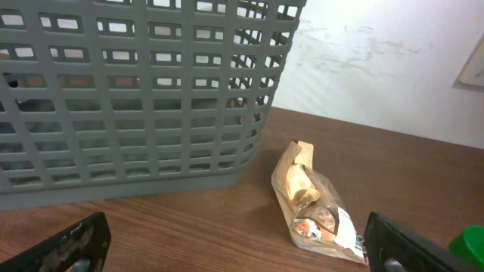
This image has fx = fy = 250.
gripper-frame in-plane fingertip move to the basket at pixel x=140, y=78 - left by 3.4 inches, then up by 1.1 inches
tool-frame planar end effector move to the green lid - right by 7.9 inches, then down by 4.3 inches
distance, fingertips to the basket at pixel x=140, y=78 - 6.6 inches
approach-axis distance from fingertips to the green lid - 3.4 inches
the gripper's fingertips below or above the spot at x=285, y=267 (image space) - above
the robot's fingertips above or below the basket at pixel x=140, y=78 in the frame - below
